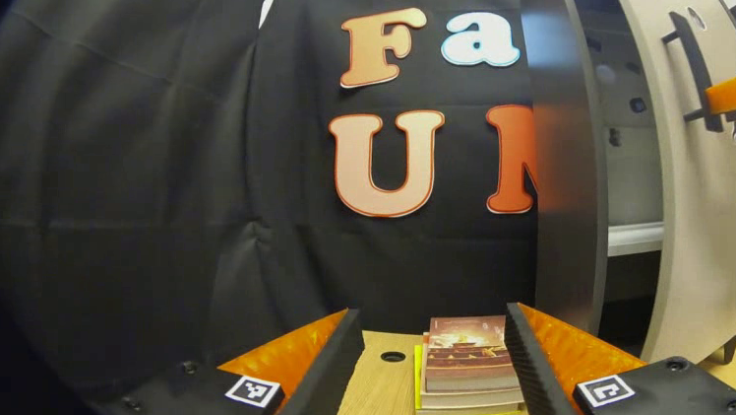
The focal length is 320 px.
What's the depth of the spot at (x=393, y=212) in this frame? 0.70 m.
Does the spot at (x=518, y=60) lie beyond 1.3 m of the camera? No.
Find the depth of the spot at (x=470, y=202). 0.64 m.
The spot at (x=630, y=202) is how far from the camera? 0.46 m.
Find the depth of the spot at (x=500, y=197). 0.61 m.
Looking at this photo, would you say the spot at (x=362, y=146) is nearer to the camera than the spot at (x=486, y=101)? No.
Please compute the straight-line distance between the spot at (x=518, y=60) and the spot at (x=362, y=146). 0.43 m.
